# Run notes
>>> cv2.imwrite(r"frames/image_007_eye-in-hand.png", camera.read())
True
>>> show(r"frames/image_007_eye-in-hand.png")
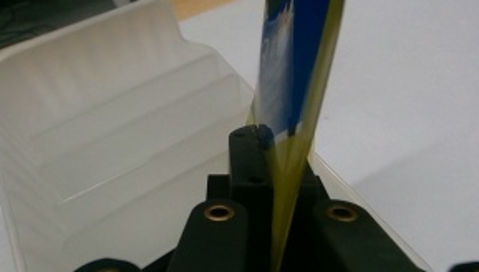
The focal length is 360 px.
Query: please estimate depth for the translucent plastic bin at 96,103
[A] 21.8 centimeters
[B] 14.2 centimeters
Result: A
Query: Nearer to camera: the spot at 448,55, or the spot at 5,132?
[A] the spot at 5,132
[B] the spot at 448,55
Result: A
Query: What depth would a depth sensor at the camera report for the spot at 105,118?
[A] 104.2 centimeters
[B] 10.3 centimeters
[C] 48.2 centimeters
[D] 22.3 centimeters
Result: D
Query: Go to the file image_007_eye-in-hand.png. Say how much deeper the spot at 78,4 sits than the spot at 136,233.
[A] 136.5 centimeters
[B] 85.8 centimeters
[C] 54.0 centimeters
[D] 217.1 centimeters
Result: A
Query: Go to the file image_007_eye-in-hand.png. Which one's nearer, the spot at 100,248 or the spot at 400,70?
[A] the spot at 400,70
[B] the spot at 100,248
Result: B
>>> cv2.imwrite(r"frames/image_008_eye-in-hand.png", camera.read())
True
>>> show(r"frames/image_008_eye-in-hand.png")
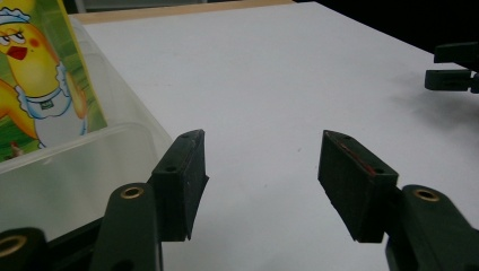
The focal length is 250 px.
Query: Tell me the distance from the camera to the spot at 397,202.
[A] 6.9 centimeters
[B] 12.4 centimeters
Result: A
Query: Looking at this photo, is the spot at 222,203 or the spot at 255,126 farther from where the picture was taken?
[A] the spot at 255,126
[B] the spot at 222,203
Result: A
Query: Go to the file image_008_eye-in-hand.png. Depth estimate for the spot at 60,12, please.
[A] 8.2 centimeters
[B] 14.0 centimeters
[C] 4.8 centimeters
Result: B
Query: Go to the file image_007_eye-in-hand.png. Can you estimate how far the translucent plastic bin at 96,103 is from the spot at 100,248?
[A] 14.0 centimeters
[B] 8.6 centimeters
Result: B
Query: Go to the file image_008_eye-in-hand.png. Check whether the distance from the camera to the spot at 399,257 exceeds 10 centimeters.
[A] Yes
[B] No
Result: B
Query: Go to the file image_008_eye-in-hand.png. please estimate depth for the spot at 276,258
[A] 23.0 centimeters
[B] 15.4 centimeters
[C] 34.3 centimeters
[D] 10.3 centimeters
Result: B
